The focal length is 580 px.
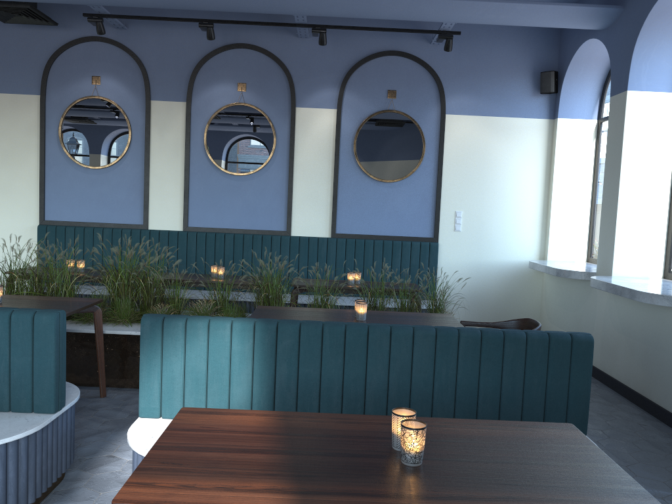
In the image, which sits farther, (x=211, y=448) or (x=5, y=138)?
(x=5, y=138)

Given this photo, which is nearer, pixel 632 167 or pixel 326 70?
pixel 632 167

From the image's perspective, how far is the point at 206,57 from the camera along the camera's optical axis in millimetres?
6836

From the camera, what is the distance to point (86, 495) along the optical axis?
2950mm

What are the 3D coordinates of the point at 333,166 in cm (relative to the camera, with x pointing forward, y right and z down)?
(697, -4, -103)

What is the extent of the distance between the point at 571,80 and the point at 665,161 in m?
1.86

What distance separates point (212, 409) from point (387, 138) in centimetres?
528

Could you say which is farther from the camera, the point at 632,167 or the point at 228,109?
the point at 228,109

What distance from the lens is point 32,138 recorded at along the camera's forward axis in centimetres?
692

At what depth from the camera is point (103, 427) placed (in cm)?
383

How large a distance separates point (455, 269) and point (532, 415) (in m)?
4.30

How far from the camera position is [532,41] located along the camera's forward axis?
687 centimetres

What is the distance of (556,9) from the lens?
538cm

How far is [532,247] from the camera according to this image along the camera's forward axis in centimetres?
706

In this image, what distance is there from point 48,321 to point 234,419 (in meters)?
1.28

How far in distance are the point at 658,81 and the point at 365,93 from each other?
10.1 ft

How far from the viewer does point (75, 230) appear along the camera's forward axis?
6933 mm

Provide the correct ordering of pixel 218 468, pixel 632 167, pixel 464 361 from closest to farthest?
pixel 218 468, pixel 464 361, pixel 632 167

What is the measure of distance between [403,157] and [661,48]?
9.28ft

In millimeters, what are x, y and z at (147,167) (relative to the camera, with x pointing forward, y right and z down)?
(6928, -2246, -1004)

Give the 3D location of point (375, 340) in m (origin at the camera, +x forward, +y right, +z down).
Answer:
(2.81, 0.19, 0.43)

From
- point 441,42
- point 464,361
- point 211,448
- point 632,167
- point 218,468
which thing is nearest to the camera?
point 218,468

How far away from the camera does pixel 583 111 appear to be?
269 inches
